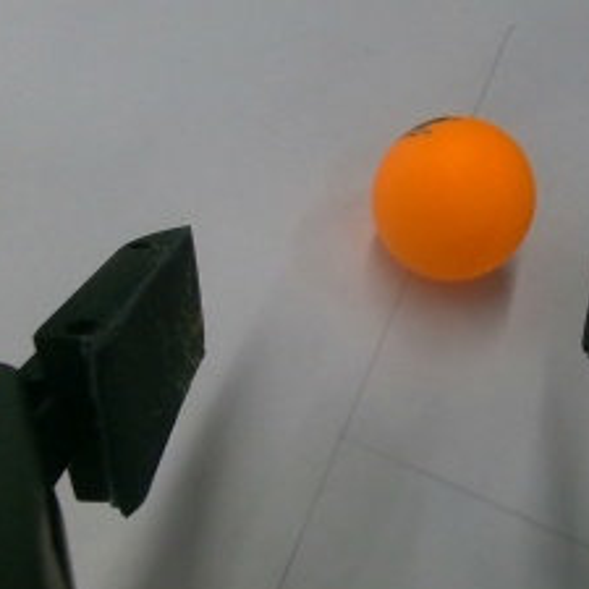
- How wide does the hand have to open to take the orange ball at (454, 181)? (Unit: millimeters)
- About 38 mm
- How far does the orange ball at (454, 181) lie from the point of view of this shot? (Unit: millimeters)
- About 126 mm
